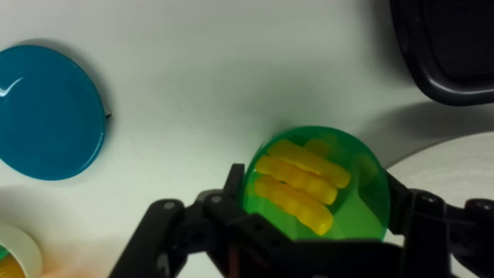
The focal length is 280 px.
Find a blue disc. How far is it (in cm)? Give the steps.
Location: (50, 112)
Endpoints: (55, 51), (55, 180)
Apparent span = 180 - 51 = 129 px
Physical span ~ 9.5 cm
Distance from the camera = focal length * physical span / apparent span = 280 * 9.5 / 129 = 20.6 cm
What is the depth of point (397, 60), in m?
0.195
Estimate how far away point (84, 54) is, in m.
0.203
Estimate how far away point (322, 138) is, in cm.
16.0
